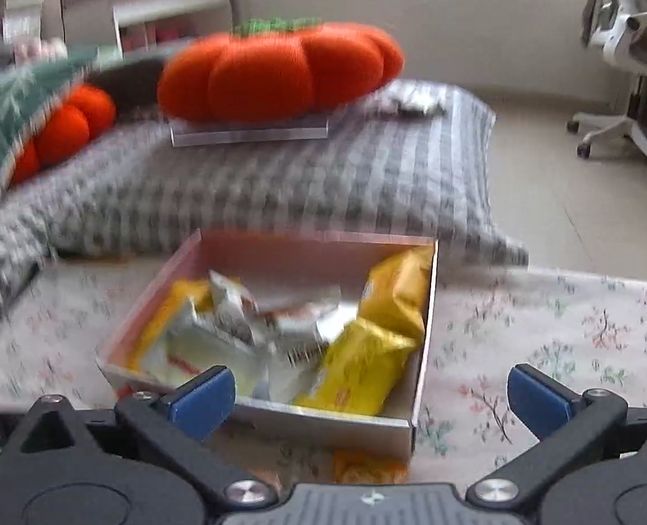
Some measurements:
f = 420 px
**Question:** Distance of the white office chair near (x=624, y=50) from the lens? Reply in plain English.
**Answer:** From where the picture was taken, the white office chair near (x=624, y=50) is about 104.7 cm away.

**Question:** Distance of the point at (x=465, y=81) from the lens? Reply in plain English.
**Answer:** From where the picture was taken, the point at (x=465, y=81) is about 199.1 cm away.

**Question:** Distance of the orange packet near (x=369, y=469) from the lens? Reply in plain English.
**Answer:** From where the picture was taken, the orange packet near (x=369, y=469) is about 24.4 cm away.

**Question:** Distance of the box near (x=330, y=421) from the lens? Reply in plain English.
**Answer:** From where the picture was taken, the box near (x=330, y=421) is about 24.3 cm away.

**Question:** Distance of the point at (x=217, y=76) from the lens? Reply in plain English.
**Answer:** From where the picture was taken, the point at (x=217, y=76) is about 48.5 cm away.

**Question:** Distance of the point at (x=430, y=53) from the lens? Reply in plain English.
**Answer:** From where the picture was taken, the point at (x=430, y=53) is about 193.5 cm away.

**Question:** The point at (x=434, y=78) is how far from the camera? Reply in plain English.
**Answer:** The distance from the camera to the point at (x=434, y=78) is 201.0 cm.

**Question:** Where along the depth axis is the point at (x=391, y=260), counting from the camera? Reply in plain English.
**Answer:** The range from the camera to the point at (x=391, y=260) is 36.5 cm.

